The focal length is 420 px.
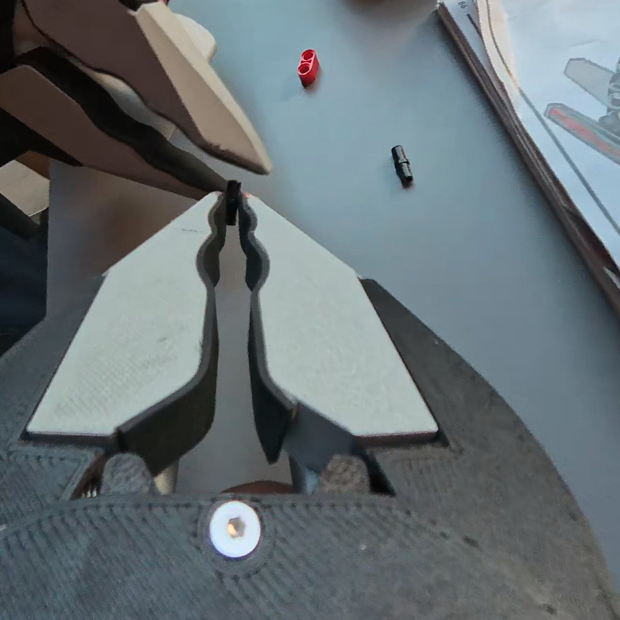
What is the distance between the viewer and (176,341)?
0.257 ft

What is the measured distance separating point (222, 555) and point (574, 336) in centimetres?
13.9

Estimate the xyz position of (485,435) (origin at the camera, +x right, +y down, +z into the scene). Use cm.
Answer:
(2.5, 1.7, 7.5)

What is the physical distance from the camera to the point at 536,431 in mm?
153

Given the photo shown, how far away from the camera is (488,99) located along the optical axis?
17.6 centimetres

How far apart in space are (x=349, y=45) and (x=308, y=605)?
21.9cm

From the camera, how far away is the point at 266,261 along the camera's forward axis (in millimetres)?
100

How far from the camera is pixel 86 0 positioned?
0.102m

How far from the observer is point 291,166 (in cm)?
19.2

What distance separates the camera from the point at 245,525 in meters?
0.056

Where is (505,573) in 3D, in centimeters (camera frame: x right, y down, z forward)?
(2.0, 2.7, 5.7)

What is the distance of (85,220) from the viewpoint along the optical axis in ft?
0.714

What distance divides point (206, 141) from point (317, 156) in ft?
0.245

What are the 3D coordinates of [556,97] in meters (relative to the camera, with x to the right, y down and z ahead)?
(0.084, -0.077, 0.156)

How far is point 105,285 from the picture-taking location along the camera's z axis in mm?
86
